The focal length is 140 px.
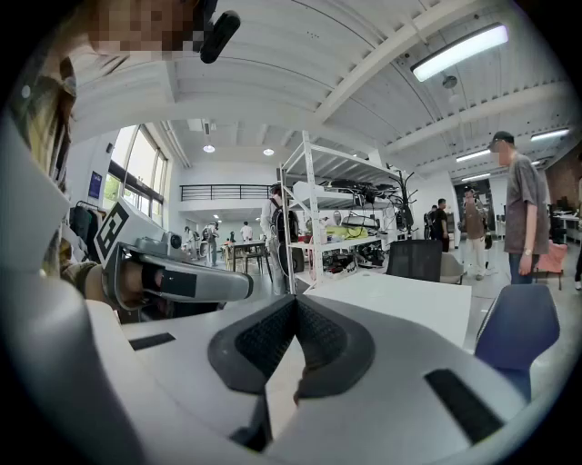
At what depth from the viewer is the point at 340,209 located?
6.419 feet

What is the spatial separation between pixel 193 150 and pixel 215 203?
9.351 ft

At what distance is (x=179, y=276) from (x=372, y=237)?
148.0 cm

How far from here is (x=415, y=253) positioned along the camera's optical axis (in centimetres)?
95.4

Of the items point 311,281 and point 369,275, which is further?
point 311,281

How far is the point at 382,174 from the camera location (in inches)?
66.66

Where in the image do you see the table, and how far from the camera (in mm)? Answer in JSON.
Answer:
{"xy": [410, 305], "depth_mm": 483}

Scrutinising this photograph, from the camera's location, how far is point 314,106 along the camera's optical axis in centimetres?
161.5

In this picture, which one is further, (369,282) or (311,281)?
(311,281)

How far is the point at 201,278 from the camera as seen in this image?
93mm

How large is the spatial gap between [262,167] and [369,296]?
7.575m

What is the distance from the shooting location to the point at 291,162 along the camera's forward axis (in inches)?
54.62

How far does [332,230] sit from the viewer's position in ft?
4.386

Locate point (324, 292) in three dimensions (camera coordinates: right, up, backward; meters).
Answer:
(0.183, -0.405, -0.802)

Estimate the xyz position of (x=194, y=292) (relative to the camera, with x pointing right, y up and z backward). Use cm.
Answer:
(-8.1, -5.2, -8.9)

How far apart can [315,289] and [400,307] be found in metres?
0.523

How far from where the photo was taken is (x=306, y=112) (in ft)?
5.459

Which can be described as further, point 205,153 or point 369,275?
point 205,153
